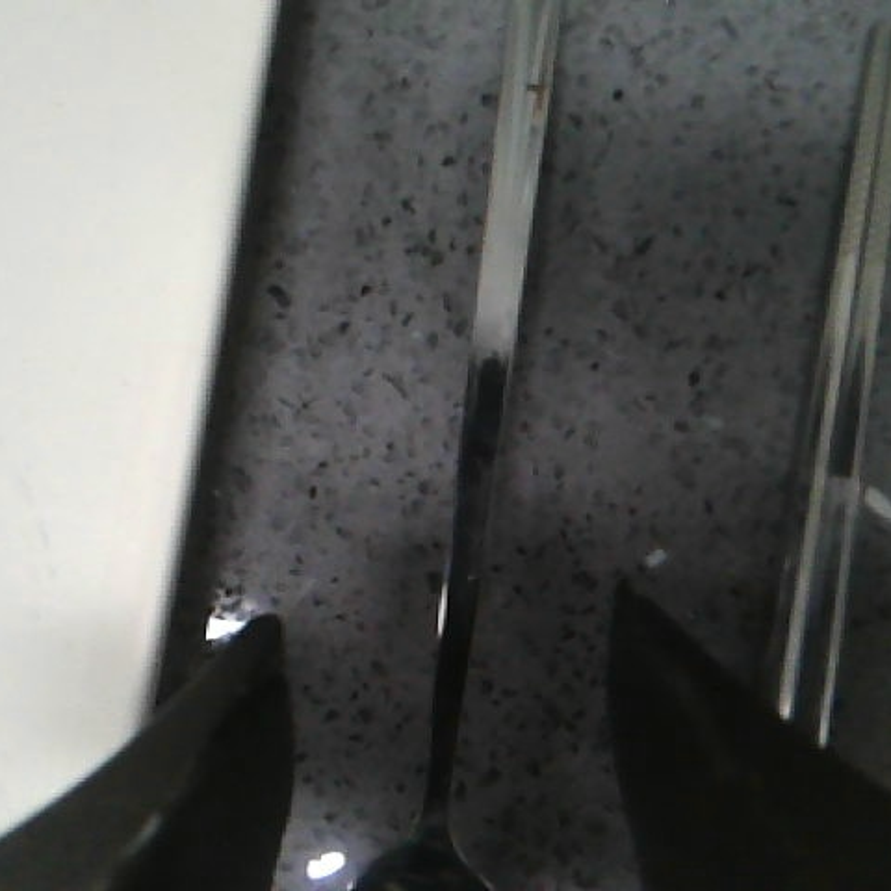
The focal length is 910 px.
### The chopsticks at 838,411: how far above or below the gripper axis, as the wrist camera sees it? Answer in inches. Number only. Positive means up.
+0.8

### Along the approach axis, how far is the slim silver handle at 485,427 ahead of the jaws? Answer in inches. Number only.
1.7

### My fingers vs the chopsticks at 838,411: how far apart, left to right? Answer in inches. Number only. Count right as positive.
+2.5

### tcp to the chopsticks at 838,411 along the approach axis, how far
Answer in inches. Number only.
1.8

### What side-to-side motion aligns the claw with the slim silver handle at 485,427? Answer in inches. Number only. Use signs: + is right.
+0.2

